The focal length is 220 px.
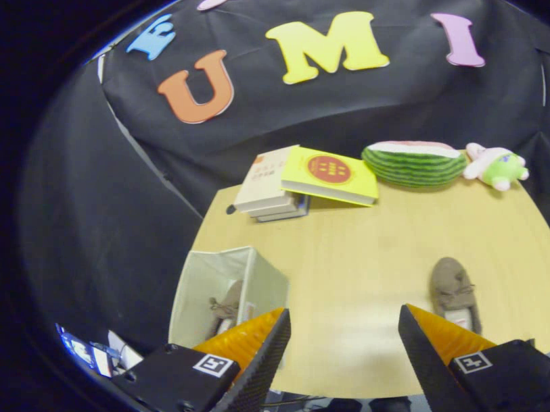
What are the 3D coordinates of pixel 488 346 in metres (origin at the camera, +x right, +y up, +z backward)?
(0.092, -0.075, -0.044)

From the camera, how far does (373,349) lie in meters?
0.298

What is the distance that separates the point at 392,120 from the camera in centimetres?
66.0

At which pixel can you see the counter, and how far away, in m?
(362,247), 0.489 m

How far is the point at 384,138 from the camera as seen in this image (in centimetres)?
72.0

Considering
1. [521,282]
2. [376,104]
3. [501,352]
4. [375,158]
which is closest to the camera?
[501,352]

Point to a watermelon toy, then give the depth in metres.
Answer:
[414, 163], 0.464 metres

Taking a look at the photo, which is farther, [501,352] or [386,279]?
[386,279]

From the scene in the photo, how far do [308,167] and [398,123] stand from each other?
0.404 metres

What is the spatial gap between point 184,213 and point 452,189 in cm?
124.9

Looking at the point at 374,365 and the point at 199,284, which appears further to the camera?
the point at 199,284

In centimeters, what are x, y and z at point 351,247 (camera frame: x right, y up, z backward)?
(18.3, -11.5, -50.4)

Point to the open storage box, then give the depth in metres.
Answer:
(266, 281), 0.423 metres

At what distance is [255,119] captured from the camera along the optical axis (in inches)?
31.35

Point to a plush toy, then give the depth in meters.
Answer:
(496, 168), 0.359 meters

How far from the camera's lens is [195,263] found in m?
0.511

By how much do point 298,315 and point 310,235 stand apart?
25.2 centimetres

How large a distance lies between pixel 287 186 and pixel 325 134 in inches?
13.93

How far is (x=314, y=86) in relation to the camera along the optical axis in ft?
2.140

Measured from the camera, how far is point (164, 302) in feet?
3.191

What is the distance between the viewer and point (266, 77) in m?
0.663
